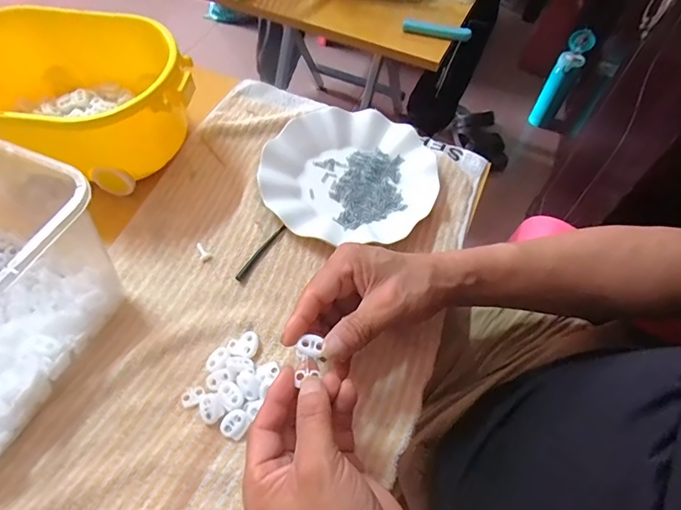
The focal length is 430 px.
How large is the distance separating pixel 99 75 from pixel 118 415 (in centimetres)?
38.6

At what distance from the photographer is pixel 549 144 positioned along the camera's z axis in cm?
123.5

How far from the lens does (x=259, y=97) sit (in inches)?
21.39

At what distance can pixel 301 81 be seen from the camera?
1282 mm

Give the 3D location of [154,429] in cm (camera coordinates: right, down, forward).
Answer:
(-14.3, 13.4, 33.3)

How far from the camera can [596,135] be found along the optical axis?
3.964 feet

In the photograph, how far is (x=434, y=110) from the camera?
1.16 m

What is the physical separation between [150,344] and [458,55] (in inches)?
38.83

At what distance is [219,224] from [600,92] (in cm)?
123.1

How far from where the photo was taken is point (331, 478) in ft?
0.79

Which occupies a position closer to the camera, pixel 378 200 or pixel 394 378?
pixel 394 378

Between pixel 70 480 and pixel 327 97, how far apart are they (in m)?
1.21

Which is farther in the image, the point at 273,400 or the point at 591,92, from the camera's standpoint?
the point at 591,92

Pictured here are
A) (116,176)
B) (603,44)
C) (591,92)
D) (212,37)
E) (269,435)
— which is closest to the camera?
(269,435)

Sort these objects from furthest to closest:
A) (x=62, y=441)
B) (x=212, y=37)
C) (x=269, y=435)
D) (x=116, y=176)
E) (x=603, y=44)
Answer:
1. (x=212, y=37)
2. (x=603, y=44)
3. (x=116, y=176)
4. (x=62, y=441)
5. (x=269, y=435)

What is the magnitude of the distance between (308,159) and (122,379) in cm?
28.1

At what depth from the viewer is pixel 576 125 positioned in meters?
1.33

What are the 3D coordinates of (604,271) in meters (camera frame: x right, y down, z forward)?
(0.217, 0.014, 0.356)

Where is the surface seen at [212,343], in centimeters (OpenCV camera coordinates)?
(-10.9, 7.6, 37.1)

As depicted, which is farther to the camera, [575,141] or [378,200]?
[575,141]

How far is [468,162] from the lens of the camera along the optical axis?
0.49 meters

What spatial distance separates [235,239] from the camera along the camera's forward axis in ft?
1.40

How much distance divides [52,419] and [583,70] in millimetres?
1373
